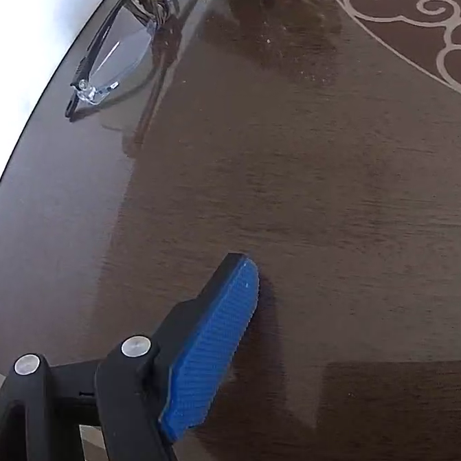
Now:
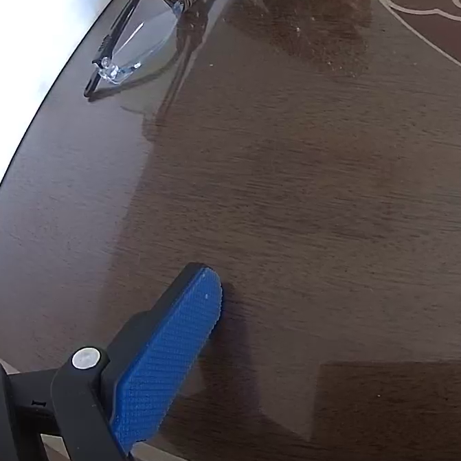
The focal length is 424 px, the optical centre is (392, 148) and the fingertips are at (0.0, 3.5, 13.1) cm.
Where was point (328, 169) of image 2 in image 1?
[298, 179]
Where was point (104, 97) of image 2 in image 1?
[85, 117]
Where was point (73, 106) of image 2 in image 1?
[56, 125]
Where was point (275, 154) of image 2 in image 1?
[248, 166]
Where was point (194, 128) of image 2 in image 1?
[171, 144]
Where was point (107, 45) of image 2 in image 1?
[84, 66]
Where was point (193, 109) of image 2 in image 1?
[170, 125]
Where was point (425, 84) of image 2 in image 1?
[389, 91]
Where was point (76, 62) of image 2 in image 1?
[57, 82]
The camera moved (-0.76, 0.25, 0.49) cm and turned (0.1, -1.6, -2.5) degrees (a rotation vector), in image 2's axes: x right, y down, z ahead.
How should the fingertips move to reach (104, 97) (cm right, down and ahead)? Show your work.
Match in image 1: (85, 117)
Lens distortion: too large to triangulate
Depth ≈ 15.8 cm
Right of the camera ≈ -13.0 cm
Down from the camera ≈ -2.3 cm
Offset = (right, down, depth) - fingertips = (-13.0, -2.3, 15.8) - (0.0, 3.5, 13.1) = (-13.0, -5.8, 2.7) cm
Would the fingertips close on that exact spot? no
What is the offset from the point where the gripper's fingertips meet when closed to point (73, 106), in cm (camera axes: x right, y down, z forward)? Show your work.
Match in image 1: (56, 125)
Lens distortion: too large to triangulate
Depth ≈ 15.6 cm
Right of the camera ≈ -14.9 cm
Down from the camera ≈ -2.0 cm
Offset = (right, down, depth) - fingertips = (-14.9, -2.0, 15.6) - (0.0, 3.5, 13.1) = (-14.9, -5.5, 2.5) cm
Would the fingertips close on that exact spot? no
